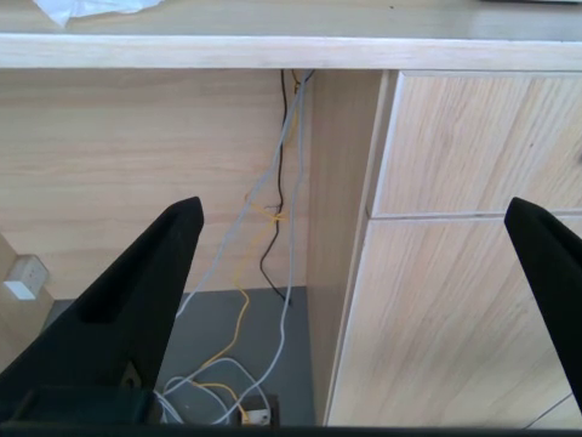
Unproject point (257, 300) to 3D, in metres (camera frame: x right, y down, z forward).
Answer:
(-0.092, 0.236, 1.132)

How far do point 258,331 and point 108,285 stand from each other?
3.375ft

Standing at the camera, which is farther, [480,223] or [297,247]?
[297,247]

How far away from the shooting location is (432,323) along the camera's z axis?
1.648ft

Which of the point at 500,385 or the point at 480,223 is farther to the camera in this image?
the point at 500,385

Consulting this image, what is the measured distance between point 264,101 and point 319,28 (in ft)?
1.626

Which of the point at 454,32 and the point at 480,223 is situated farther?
the point at 480,223

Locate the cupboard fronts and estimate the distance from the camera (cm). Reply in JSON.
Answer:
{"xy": [488, 243], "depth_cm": 39.8}

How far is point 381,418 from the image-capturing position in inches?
29.17

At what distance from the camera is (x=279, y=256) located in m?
1.076

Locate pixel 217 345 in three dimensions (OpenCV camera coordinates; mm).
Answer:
(-192, 339, 1062)

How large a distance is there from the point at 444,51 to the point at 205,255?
35.70 inches

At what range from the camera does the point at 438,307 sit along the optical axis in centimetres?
47.8

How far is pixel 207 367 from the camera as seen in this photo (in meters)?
1.028

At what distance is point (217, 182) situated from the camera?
877 millimetres

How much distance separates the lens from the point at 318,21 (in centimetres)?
25.6

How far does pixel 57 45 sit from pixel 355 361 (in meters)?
0.485

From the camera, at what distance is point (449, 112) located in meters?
0.271
